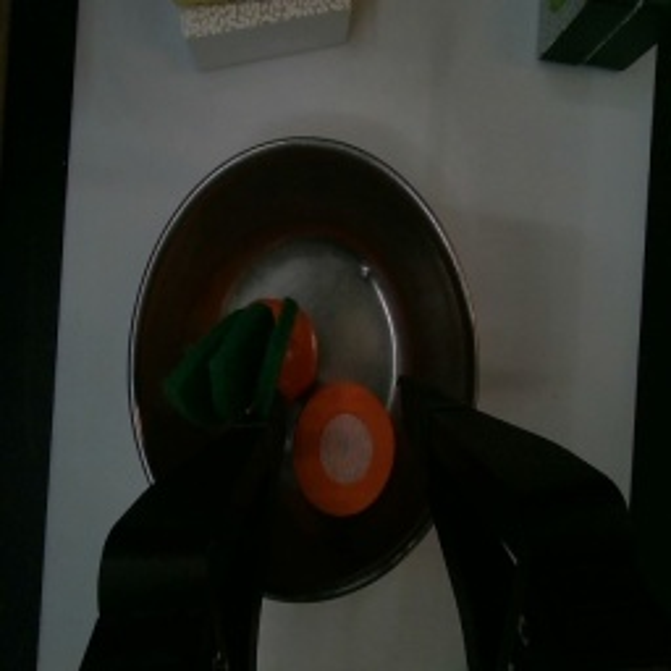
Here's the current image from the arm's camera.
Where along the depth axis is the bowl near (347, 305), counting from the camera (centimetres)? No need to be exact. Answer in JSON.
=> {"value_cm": 19}
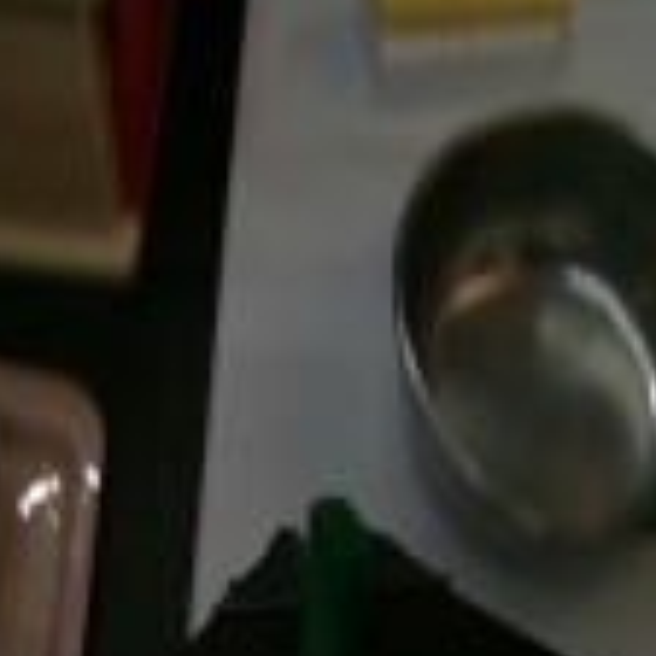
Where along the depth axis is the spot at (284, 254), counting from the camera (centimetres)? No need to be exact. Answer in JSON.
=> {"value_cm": 33}
